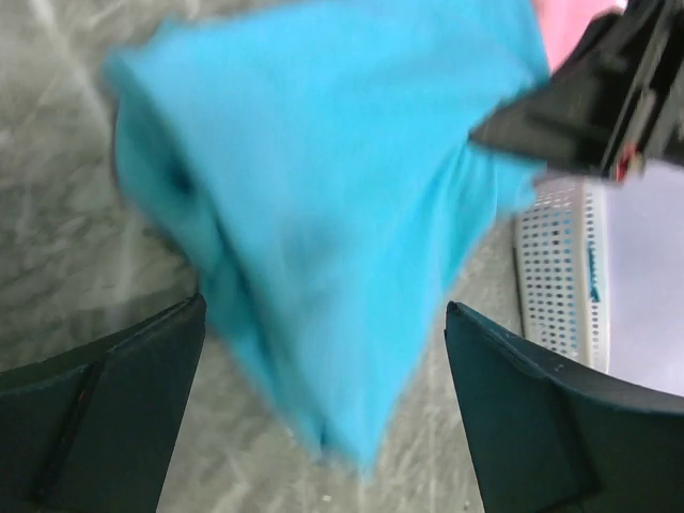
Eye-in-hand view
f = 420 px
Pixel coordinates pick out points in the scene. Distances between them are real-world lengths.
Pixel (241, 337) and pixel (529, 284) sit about 18 inches from each other.
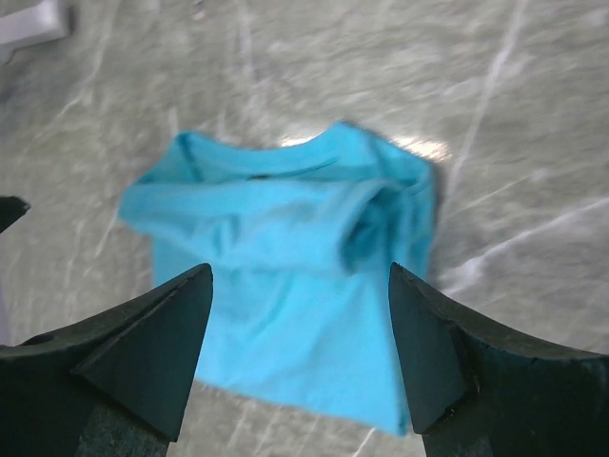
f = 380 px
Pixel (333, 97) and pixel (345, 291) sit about 5 inches from each other.
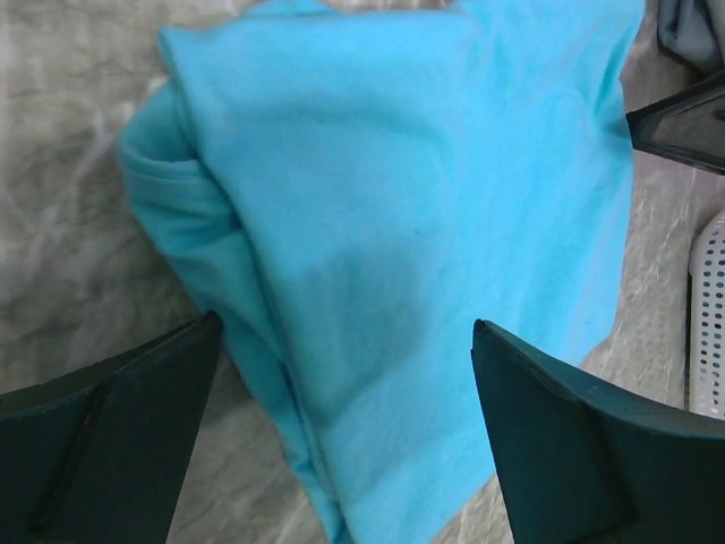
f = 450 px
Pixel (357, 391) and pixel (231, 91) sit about 4 inches from each other.
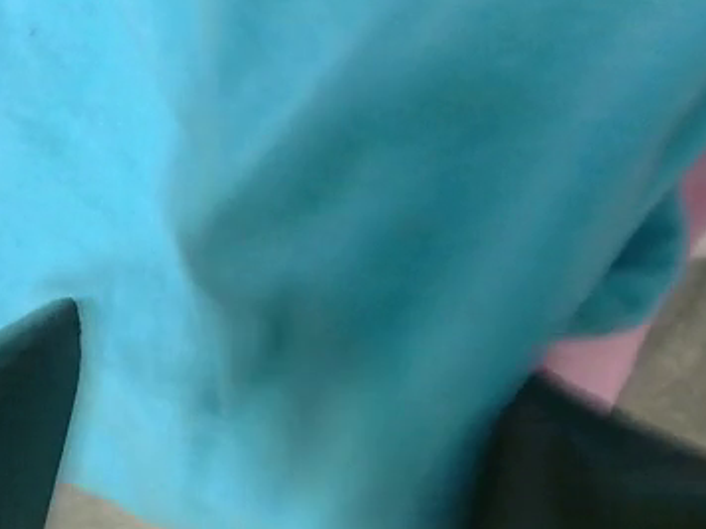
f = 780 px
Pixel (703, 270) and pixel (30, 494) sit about 8 inches from each other.
